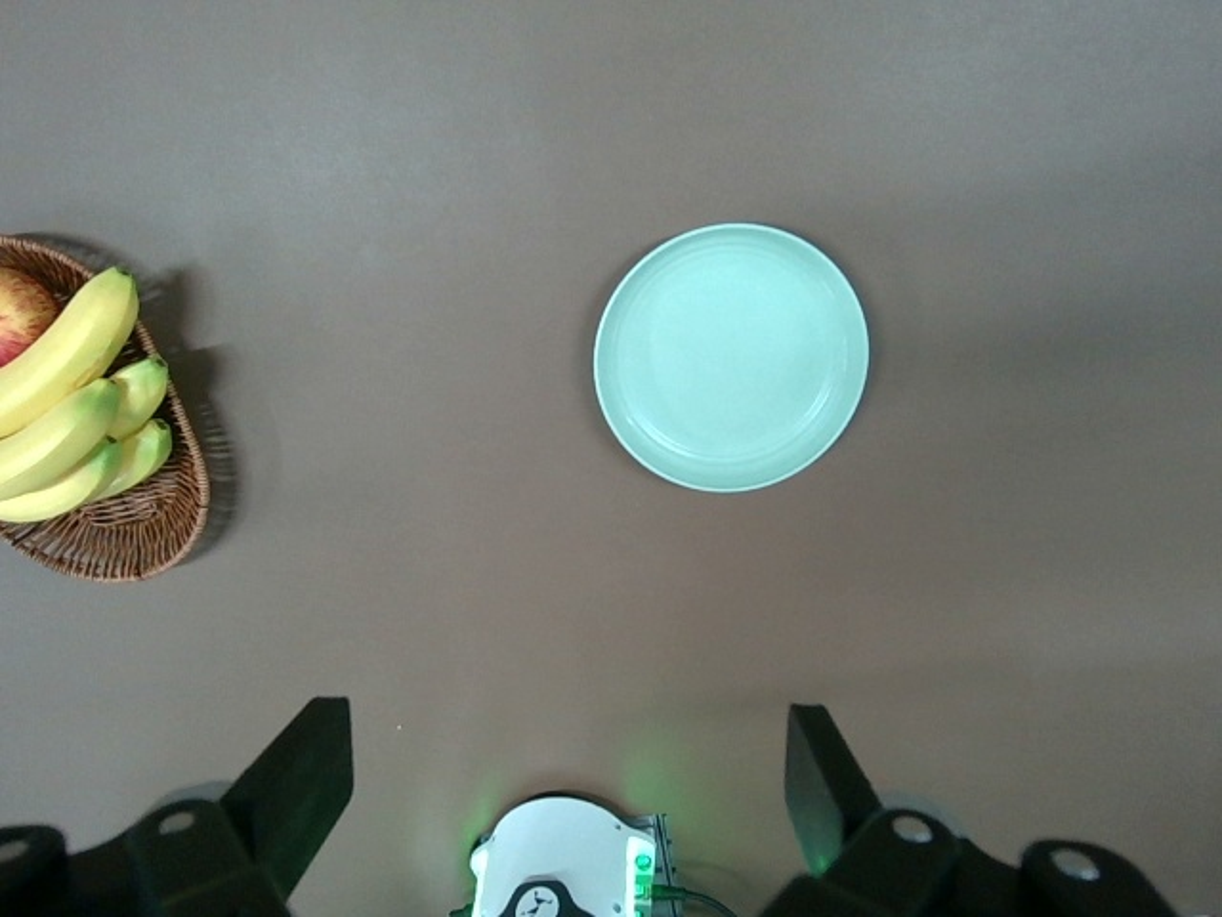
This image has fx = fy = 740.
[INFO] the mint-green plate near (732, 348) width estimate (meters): 0.198
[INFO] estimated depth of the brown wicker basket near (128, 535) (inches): 24.5
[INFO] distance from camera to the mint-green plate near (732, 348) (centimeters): 55.3
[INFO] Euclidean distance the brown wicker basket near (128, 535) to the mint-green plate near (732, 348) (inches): 20.7
